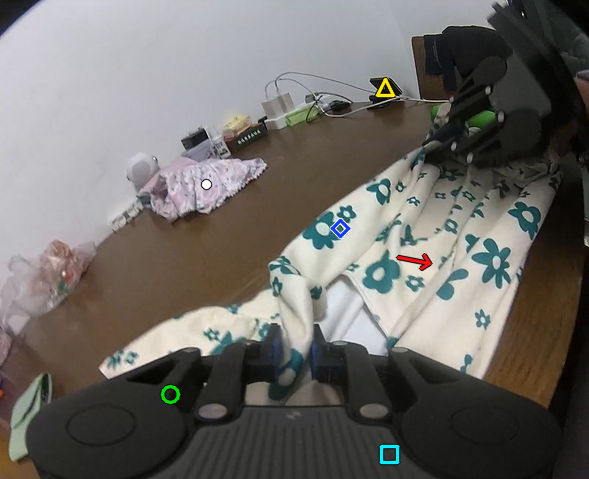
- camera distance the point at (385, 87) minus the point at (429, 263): 36.6 centimetres
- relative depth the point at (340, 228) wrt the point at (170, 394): 14.6 centimetres
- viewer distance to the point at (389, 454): 4.4 centimetres
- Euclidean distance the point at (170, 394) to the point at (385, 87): 71.2 centimetres
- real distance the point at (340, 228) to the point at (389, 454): 17.8 centimetres
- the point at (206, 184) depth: 43.7 centimetres
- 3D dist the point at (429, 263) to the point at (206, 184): 38.1 centimetres
